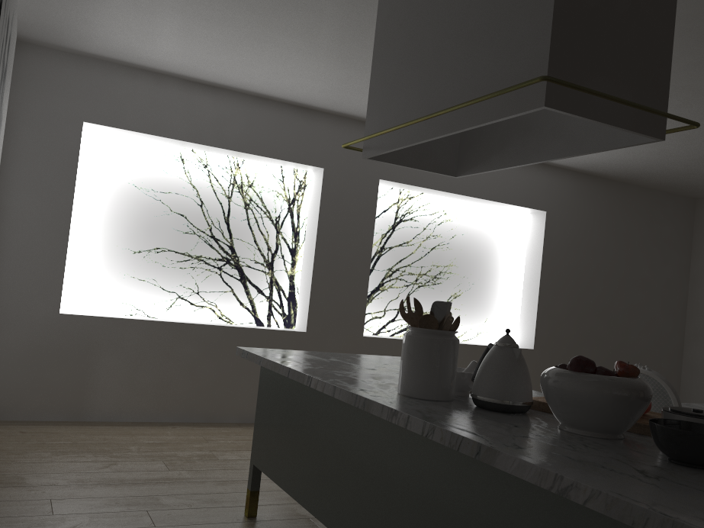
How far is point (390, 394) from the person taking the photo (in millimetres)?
2049

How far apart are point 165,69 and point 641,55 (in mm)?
3528

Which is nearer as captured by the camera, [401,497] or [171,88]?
[401,497]

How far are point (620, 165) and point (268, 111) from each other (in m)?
3.11

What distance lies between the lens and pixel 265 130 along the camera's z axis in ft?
16.3

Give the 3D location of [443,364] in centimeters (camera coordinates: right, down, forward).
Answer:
(27, 30, 201)

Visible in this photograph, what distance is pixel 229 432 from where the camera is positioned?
4.55 meters

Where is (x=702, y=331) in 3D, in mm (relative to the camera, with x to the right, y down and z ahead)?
(3549, 683, 6874)

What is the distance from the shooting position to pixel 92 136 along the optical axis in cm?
482

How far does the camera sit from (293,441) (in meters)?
2.58

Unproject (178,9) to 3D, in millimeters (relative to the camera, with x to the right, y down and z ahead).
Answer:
(-892, -1311, 3475)

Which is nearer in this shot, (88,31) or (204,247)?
(88,31)

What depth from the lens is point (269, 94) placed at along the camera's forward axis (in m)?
4.85

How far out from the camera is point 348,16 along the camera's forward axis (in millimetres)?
3344

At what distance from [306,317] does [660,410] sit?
2689 millimetres

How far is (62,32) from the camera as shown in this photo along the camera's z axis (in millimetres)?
3997

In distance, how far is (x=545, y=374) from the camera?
5.74 feet

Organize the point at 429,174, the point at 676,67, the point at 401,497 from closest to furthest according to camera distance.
the point at 401,497 < the point at 676,67 < the point at 429,174

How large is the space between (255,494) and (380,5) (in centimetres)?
205

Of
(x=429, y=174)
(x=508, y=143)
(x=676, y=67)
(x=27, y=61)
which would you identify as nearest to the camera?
(x=508, y=143)

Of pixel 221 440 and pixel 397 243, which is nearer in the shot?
pixel 221 440

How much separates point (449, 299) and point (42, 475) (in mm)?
3894

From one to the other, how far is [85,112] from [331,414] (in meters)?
3.08
